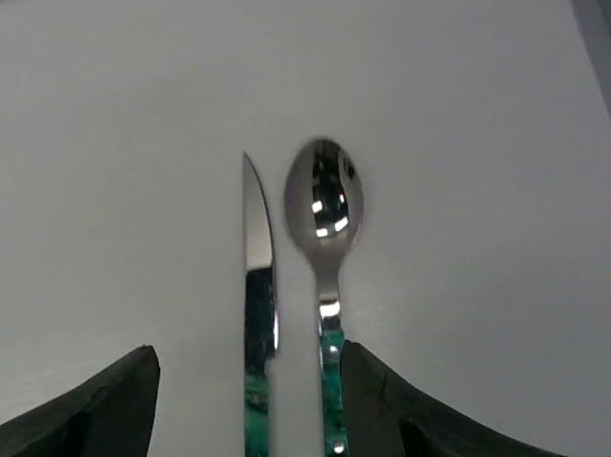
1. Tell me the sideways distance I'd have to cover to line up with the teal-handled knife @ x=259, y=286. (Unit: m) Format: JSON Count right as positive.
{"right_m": 0.002}
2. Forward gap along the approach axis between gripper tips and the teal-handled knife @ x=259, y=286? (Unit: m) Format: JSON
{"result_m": 0.094}
